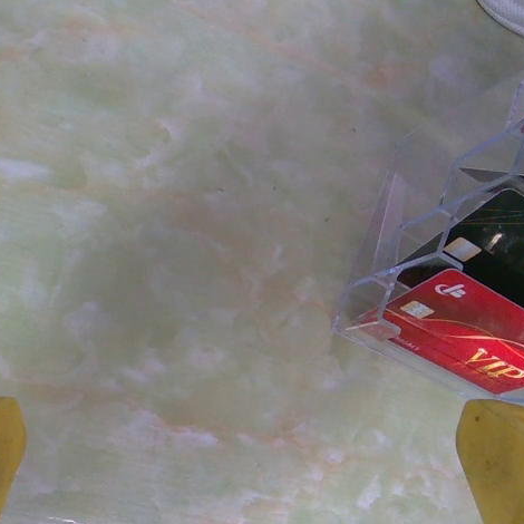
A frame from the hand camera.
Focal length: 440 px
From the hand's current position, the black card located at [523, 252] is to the right.
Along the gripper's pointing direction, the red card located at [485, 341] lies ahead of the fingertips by 0.074 m.
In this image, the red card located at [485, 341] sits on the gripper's right.
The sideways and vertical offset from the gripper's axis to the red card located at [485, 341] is 0.102 m to the right and 0.046 m down.
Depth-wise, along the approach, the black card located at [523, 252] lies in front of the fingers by 0.070 m.
